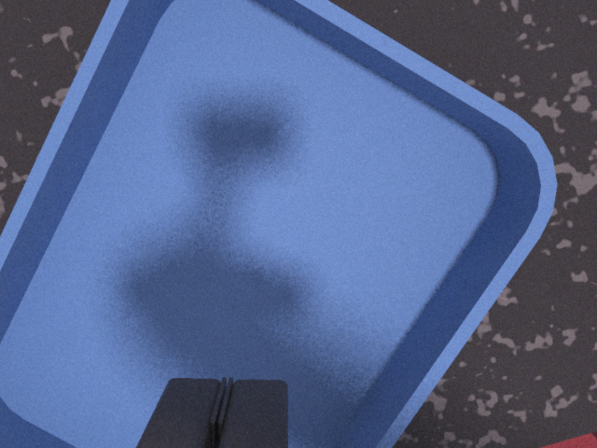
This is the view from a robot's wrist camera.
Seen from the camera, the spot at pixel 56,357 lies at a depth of 262 mm.
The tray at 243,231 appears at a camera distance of 249 mm.
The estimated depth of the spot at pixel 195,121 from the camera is 239 mm.
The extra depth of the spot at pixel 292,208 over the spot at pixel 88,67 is 52 mm.
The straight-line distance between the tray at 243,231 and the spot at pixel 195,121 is 59 mm.
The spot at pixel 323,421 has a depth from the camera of 268 mm.
